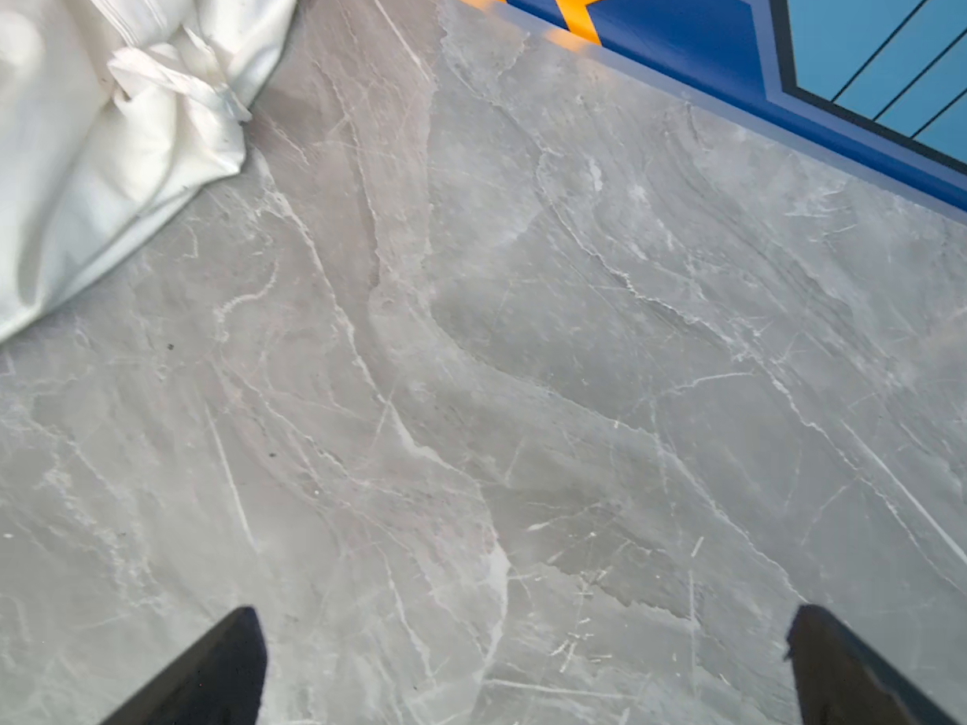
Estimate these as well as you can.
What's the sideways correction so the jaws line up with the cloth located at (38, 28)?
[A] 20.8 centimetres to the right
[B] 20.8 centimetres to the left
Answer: [B] 20.8 centimetres to the left
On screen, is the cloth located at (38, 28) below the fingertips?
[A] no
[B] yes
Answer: [A] no
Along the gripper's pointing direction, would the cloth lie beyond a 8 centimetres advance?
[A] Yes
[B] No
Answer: [A] Yes
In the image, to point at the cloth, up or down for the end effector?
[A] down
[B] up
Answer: [B] up
